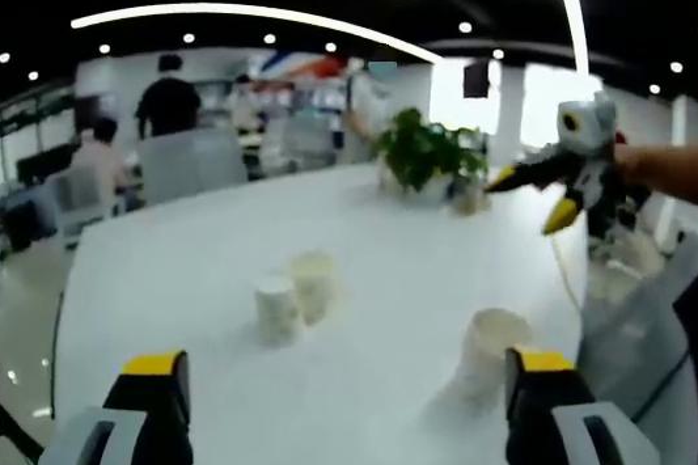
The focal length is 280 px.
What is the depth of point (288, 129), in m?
2.66
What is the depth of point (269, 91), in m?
4.75
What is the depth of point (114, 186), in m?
1.57
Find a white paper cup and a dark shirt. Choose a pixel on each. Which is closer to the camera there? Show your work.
White paper cup: pixel (278, 312), depth ~ 33.4 cm
Dark shirt: pixel (170, 102), depth ~ 178.1 cm
Depths: 33.4 < 178.1
Closer to the camera: white paper cup
